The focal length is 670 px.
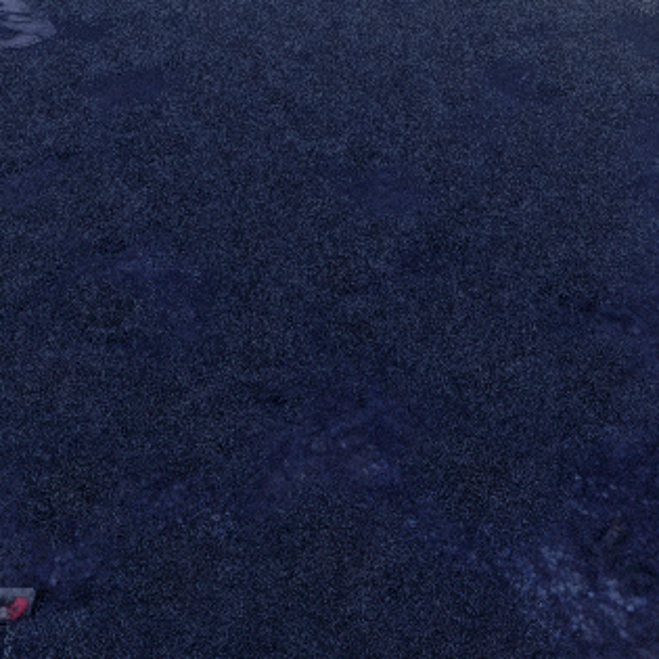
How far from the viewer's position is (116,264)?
682cm

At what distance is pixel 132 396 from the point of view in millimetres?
5368

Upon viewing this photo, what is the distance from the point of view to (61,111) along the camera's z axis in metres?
8.86

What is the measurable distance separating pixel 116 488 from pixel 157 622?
3.94ft

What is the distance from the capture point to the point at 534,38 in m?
11.8

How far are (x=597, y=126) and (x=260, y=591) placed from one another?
7430mm

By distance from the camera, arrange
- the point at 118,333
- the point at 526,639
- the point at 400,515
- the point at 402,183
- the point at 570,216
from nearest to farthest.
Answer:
the point at 526,639 → the point at 400,515 → the point at 118,333 → the point at 570,216 → the point at 402,183

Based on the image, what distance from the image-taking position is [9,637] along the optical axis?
4.19 m

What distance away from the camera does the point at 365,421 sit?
560 centimetres

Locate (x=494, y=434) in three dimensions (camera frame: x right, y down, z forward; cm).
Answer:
(125, 77, 514)

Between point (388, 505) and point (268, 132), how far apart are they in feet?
17.7

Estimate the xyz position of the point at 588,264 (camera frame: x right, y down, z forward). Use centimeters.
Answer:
(264, -68, 676)

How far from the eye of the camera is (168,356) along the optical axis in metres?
5.56

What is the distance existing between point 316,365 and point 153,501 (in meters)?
1.67

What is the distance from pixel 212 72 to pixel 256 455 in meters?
6.86

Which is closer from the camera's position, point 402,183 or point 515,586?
point 515,586

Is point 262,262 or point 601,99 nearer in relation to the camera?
point 262,262

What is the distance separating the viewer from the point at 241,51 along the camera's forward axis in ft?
34.8

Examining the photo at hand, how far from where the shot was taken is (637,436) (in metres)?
5.49

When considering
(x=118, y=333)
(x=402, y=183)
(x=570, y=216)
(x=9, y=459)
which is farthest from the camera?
(x=402, y=183)

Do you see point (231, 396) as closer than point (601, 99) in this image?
Yes

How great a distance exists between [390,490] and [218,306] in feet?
7.48

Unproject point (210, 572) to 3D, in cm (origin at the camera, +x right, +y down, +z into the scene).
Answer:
(-75, 151, 440)
